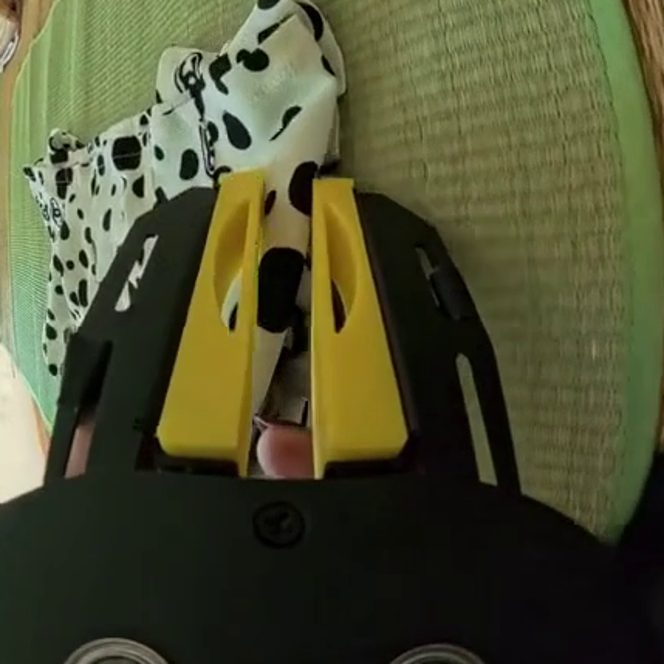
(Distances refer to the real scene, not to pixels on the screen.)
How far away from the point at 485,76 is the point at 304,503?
0.410 feet

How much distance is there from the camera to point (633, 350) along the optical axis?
11.0 cm

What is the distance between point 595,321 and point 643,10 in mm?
88

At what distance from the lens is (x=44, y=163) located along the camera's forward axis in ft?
1.197

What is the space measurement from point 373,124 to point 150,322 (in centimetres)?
11.1

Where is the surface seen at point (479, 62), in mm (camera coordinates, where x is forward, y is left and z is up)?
(114, -49, 79)

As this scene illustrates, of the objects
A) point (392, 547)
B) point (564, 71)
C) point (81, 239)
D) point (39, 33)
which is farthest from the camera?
point (39, 33)

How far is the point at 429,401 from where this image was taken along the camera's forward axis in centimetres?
7.5

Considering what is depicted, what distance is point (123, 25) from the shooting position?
273mm

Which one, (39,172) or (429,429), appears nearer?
(429,429)

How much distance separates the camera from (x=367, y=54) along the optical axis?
0.452ft

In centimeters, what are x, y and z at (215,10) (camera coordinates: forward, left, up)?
(18.7, 6.2, 17.3)

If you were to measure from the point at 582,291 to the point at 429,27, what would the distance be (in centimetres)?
9.8

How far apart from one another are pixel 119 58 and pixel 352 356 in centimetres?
35.3

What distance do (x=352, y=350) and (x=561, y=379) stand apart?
80 millimetres

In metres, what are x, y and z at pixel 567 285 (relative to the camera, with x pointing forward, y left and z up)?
(0.118, -0.068, 0.009)

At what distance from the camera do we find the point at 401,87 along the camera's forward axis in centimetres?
13.3

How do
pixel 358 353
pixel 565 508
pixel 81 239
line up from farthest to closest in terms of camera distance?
pixel 81 239
pixel 565 508
pixel 358 353

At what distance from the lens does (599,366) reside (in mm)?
117

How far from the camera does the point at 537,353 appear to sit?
0.128 meters

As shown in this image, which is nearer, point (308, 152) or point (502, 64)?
point (502, 64)

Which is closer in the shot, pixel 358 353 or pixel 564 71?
pixel 358 353

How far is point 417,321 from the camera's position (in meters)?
0.084
